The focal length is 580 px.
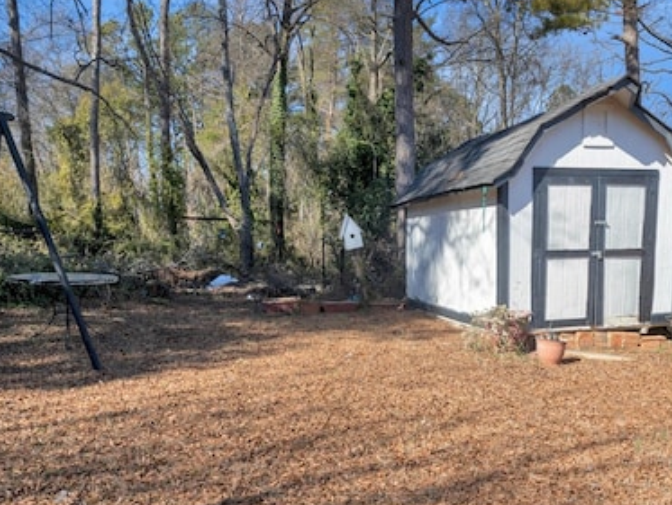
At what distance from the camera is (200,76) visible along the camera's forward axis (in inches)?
833

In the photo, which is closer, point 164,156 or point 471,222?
point 471,222

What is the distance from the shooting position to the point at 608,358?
6.13 meters

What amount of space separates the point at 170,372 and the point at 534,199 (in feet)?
15.0

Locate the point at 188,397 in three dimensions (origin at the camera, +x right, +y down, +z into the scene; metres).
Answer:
(-1.15, 1.14, 4.63)

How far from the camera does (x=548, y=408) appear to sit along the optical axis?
4308 mm

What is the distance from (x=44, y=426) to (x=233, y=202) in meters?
12.8

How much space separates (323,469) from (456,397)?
170cm

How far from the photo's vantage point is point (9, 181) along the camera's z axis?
1492cm

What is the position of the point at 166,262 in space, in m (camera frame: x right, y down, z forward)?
(-3.38, 0.19, 11.79)

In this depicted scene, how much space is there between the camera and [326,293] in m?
11.3

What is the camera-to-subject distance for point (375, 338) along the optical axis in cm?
714

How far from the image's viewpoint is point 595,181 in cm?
707

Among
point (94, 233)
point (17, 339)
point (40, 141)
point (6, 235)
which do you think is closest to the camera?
point (17, 339)

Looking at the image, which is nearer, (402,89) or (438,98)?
(402,89)

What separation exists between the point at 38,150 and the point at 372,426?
68.6 feet

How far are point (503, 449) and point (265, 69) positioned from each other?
686 inches

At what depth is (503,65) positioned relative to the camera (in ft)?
59.7

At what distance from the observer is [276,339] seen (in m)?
7.06

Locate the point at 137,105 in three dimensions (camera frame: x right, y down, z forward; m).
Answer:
(-7.42, -5.53, 22.15)

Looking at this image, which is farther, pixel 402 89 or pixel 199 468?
pixel 402 89

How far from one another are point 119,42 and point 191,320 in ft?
47.1

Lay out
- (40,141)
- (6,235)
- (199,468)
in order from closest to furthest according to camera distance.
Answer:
1. (199,468)
2. (6,235)
3. (40,141)
